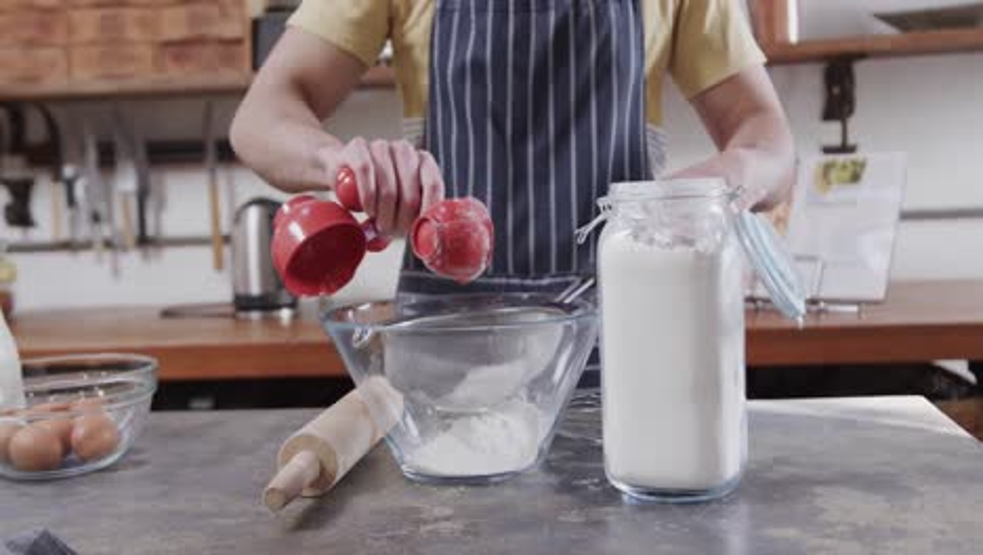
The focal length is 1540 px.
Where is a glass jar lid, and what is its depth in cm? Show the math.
Location: (771, 265)
Endpoints: (742, 211), (801, 324)
Span in the image = √((801 - 742)² + (324 - 211)²) = 127 px
Physical span ≈ 10.5 cm
Distance = focal length × physical span / span in the image = 1540 × 10.5 / 127 = 127.3 cm
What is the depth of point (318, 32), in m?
1.907
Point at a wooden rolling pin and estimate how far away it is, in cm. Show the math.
Location: (332, 442)
Endpoints: (265, 503), (393, 389)
Span in the image = √((393 - 265)² + (503 - 389)²) = 171 px
Physical span ≈ 14.5 cm
Distance = focal length × physical span / span in the image = 1540 × 14.5 / 171 = 130.6 cm
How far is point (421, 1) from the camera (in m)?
1.941
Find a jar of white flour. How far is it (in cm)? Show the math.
Location: (679, 335)
Endpoints: (671, 499), (683, 183)
Span in the image = √((683 - 671)² + (499 - 183)²) = 316 px
Physical span ≈ 24.8 cm
Distance = focal length × physical span / span in the image = 1540 × 24.8 / 316 = 120.9 cm
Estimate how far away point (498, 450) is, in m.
1.306
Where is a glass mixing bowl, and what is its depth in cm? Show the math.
Location: (467, 377)
Endpoints: (349, 373), (576, 381)
Span in the image = √((576 - 349)² + (381 - 373)²) = 227 px
Physical span ≈ 19.3 cm
Distance = focal length × physical span / span in the image = 1540 × 19.3 / 227 = 130.9 cm
